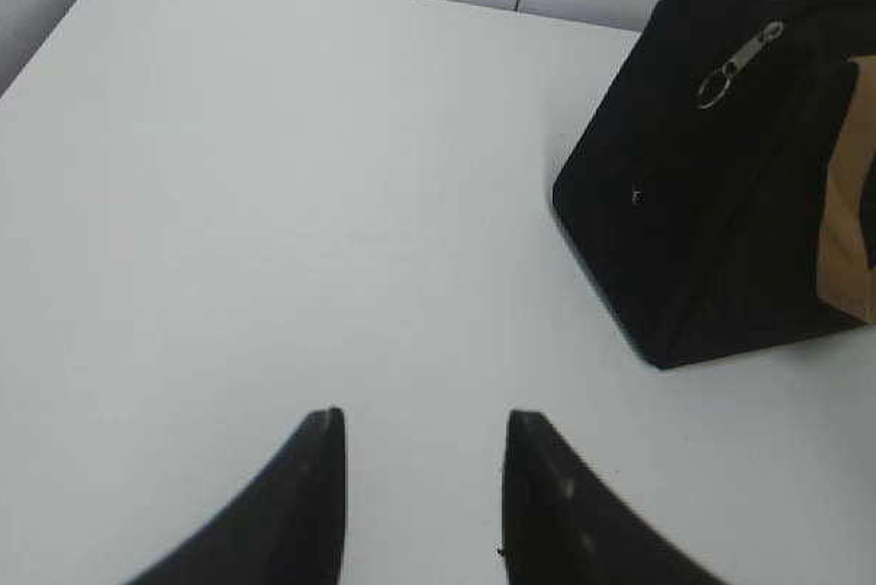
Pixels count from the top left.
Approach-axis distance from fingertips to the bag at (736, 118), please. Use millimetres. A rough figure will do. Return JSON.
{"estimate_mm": 222}

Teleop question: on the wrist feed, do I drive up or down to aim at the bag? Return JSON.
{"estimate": "up"}

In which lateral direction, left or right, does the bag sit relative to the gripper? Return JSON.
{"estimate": "right"}

